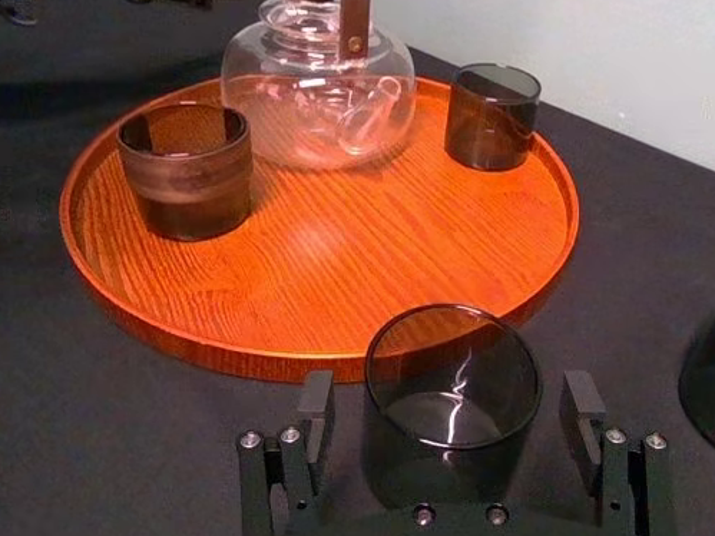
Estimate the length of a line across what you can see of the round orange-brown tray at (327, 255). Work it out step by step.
Physical size ≈ 30.0 cm
Edge pixels: (76, 268), (575, 188)
Size in the image = sqrt((575 - 76)^2 + (268 - 188)^2) = 505 px
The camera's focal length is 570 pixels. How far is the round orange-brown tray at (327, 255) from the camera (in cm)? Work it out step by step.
Distance = focal length * physical size / size in the image = 570 * 30.0 / 505 = 33.9 cm
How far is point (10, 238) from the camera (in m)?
0.323
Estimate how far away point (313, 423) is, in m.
0.158
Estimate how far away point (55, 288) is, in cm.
29.5
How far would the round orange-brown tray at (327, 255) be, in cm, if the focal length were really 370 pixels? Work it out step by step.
Distance = focal length * physical size / size in the image = 370 * 30.0 / 505 = 22.0 cm
